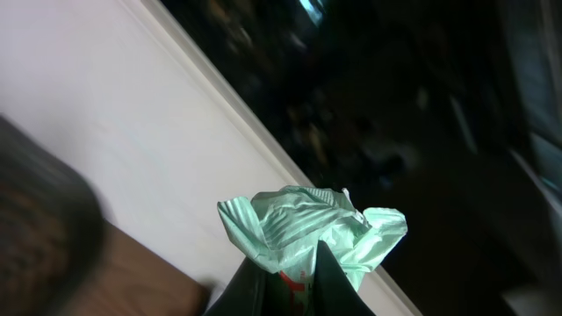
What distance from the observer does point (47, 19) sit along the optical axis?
1.315ft

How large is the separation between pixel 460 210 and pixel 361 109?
3.574 ft

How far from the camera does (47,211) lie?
0.50 metres

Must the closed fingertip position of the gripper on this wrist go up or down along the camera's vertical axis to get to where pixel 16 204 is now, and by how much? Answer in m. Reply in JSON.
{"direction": "down", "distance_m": 0.043}

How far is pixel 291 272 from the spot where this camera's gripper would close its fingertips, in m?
0.02

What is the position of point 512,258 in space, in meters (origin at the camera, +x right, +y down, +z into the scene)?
(1.787, 0.780, 2.200)

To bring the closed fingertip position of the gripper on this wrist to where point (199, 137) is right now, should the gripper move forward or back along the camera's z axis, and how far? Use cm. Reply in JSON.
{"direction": "forward", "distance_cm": 40.8}

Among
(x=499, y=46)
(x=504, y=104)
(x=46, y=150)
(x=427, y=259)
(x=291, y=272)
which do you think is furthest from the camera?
(x=427, y=259)

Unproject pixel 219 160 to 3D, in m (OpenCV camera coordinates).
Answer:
(-0.117, 0.003, 0.527)

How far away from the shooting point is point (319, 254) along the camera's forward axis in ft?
0.26

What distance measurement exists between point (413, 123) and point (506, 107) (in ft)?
1.90

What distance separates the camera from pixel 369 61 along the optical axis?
175.7cm

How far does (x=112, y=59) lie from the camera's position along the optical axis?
432mm

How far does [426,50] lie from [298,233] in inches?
77.99

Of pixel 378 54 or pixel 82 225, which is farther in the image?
pixel 378 54

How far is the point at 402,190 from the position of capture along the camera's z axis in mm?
2041

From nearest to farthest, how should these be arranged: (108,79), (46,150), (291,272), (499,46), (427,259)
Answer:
(291,272) < (108,79) < (46,150) < (499,46) < (427,259)

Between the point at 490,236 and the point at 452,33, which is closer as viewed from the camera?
the point at 452,33

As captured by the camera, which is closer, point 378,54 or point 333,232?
point 333,232

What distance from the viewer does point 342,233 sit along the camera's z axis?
9.9 centimetres

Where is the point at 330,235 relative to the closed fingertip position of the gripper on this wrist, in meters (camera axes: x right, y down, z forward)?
(0.017, -0.008, 0.000)

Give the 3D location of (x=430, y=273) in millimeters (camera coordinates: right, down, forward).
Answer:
(1184, 924, 2273)

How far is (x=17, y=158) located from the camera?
1.622ft

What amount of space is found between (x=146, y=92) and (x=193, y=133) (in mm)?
99

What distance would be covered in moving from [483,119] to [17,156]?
226.5 cm

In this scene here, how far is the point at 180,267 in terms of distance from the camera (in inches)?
26.18

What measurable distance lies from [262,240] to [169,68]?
0.43 m
